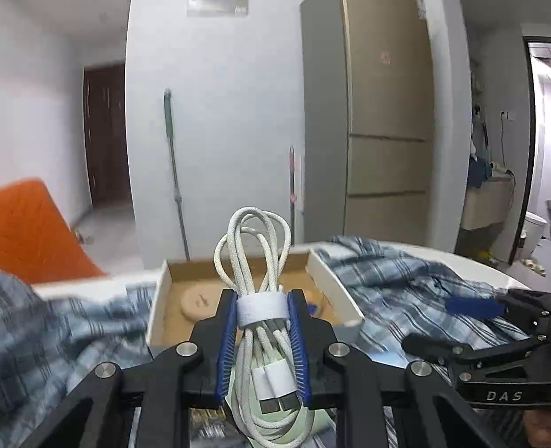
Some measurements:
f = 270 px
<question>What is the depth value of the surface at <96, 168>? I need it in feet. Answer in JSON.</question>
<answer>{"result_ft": 11}</answer>
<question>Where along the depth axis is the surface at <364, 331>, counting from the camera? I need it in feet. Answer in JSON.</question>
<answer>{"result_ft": 1}</answer>
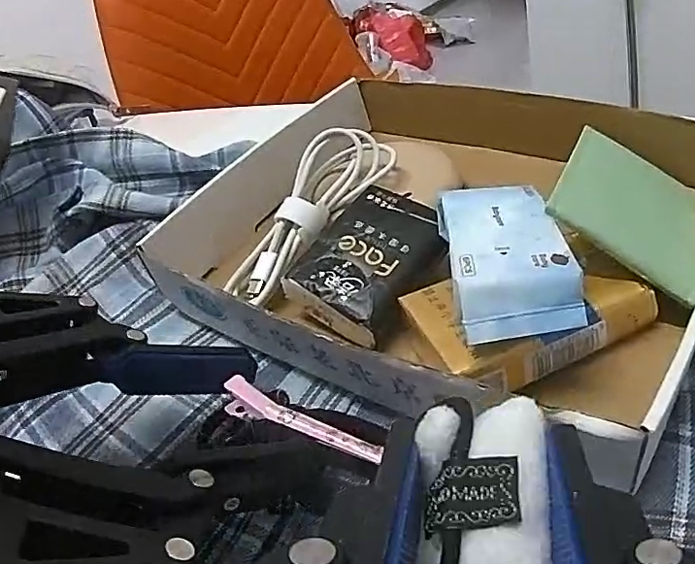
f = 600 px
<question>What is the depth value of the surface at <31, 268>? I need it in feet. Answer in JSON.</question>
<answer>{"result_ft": 1}</answer>
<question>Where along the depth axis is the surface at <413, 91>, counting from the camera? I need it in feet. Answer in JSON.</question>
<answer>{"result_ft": 1}</answer>
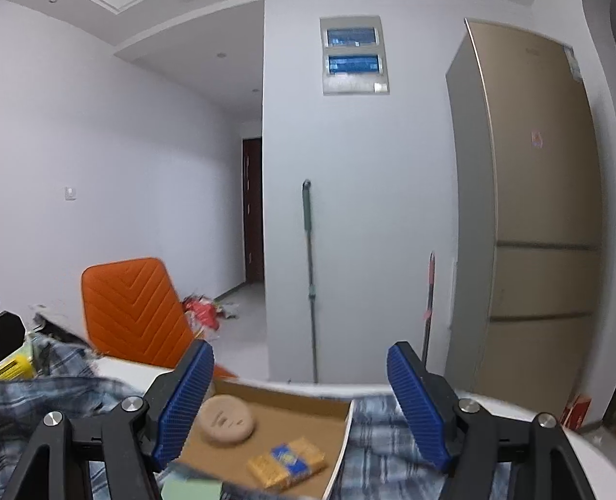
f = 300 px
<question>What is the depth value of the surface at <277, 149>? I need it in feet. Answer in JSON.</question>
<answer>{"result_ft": 5}</answer>
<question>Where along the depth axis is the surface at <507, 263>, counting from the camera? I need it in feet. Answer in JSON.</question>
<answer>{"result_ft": 3}</answer>
